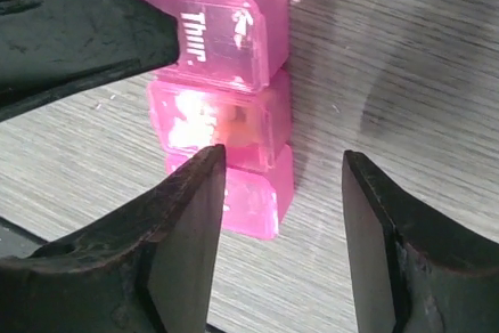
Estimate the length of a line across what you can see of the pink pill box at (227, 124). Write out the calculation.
True size ≈ 4.2 cm
Opposite edges: (155, 129), (290, 120)
Size in the image = √((290 − 155)² + (129 − 120)²) = 135 px
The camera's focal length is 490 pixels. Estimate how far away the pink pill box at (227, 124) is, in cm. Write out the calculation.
Distance from the camera = focal length × true size ÷ size in the image = 490 × 4.2 ÷ 135 = 15.2 cm
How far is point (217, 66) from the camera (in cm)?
13.4
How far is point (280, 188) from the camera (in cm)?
16.0
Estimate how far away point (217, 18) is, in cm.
12.5
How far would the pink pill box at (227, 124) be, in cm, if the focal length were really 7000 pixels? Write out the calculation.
Distance from the camera = focal length × true size ÷ size in the image = 7000 × 4.2 ÷ 135 = 217.8 cm
